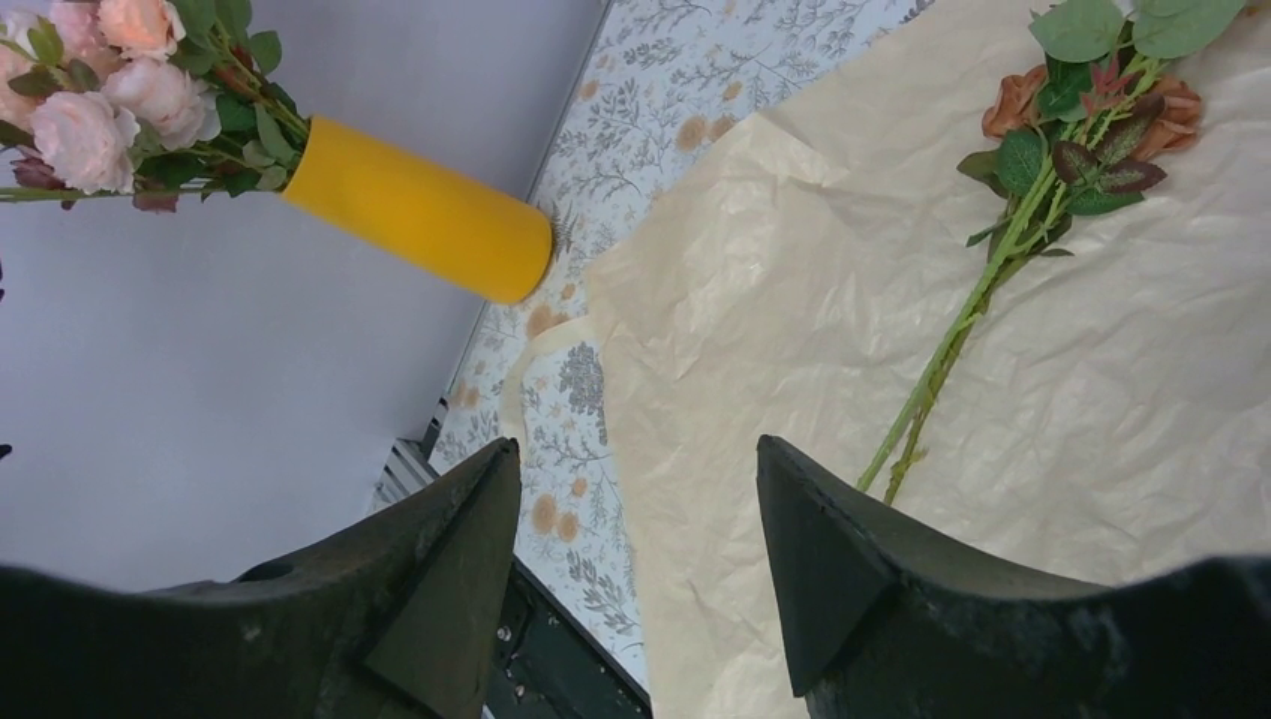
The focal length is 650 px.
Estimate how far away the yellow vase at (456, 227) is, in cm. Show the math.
True size ≈ 26.8 cm
Edge pixels: (303, 156), (545, 269)
Size in pixels = √((545 − 303)² + (269 − 156)²) = 267 px
Depth = focal length × true size ÷ size in pixels = 650 × 26.8 ÷ 267 = 65.2 cm
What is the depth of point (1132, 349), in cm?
33.9
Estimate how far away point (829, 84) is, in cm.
51.7
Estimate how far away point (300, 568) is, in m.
0.075
